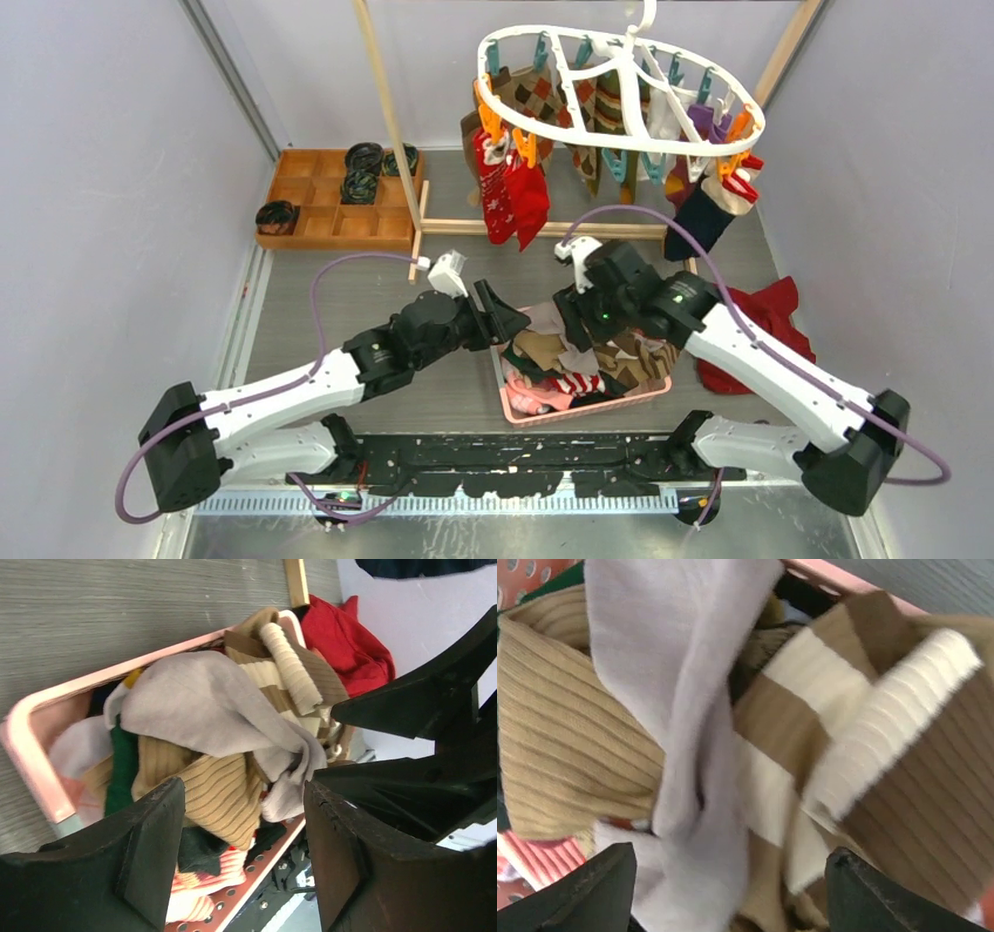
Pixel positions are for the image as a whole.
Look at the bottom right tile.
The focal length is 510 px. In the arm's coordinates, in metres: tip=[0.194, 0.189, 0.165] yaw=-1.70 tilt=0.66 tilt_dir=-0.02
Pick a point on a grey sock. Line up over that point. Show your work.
Grey sock: at (680, 682)
Spot straight below the gripper: (727, 849)
Error right in the image ≈ -0.015 m
Error up in the image ≈ 0.049 m
Image right, in the arm's axes = (cos(yaw), sin(yaw)) = (cos(-1.70), sin(-1.70)) = (-0.129, -0.992)
Image up, in the arm's axes = (-sin(yaw), cos(yaw)) = (0.992, -0.129)
Move = error right × image right + error up × image up = -0.015 × (-0.129, -0.992) + 0.049 × (0.992, -0.129) = (0.051, 0.009) m
Target = tip + move = (0.194, 0.189) + (0.051, 0.009) = (0.245, 0.198) m
Distance to move = √(0.051² + 0.009²) = 0.052 m
Lined up before the move (within 0.02 m)? 0.052 ≥ 0.02, so no
